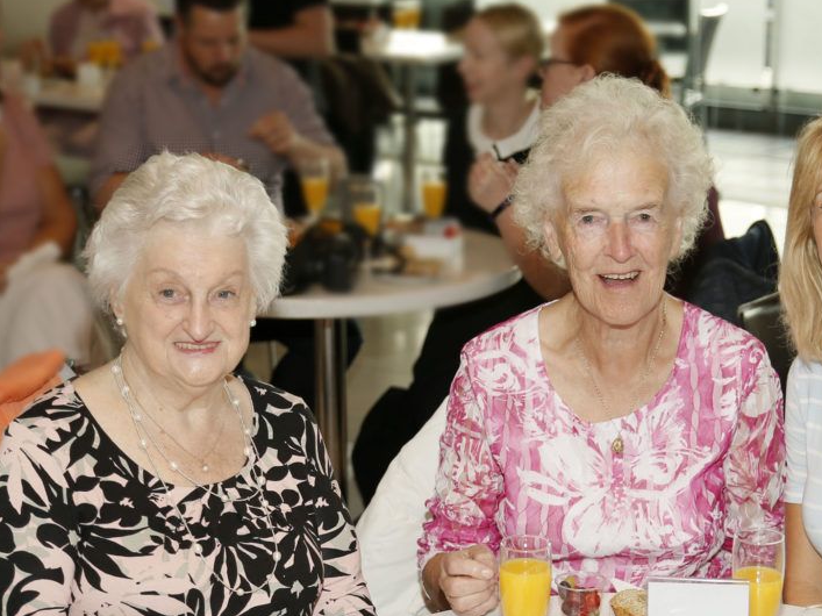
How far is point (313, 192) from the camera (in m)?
5.191
